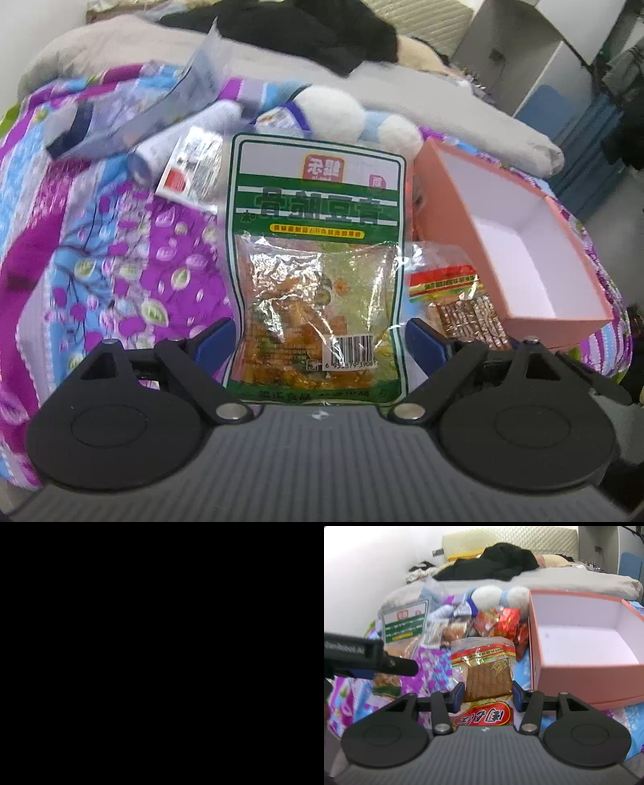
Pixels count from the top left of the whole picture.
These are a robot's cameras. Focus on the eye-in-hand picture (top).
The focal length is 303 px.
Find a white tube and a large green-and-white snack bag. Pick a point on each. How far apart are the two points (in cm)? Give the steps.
White tube: pixel (181, 140), depth ≈ 35.3 cm
Large green-and-white snack bag: pixel (318, 256), depth ≈ 15.3 cm
Gap in the image plane ≈ 23.9 cm
Depth gap = 35.3 − 15.3 = 20.0 cm
Total distance = √(gap in the image plane² + depth gap²) = √(23.9² + 20.0²) = 31.2 cm
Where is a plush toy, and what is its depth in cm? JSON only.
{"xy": [346, 117], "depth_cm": 43.3}
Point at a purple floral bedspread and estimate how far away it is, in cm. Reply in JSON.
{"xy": [120, 261], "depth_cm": 26.3}
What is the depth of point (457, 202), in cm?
34.0
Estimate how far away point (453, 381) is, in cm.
7.0
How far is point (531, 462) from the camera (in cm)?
3.6
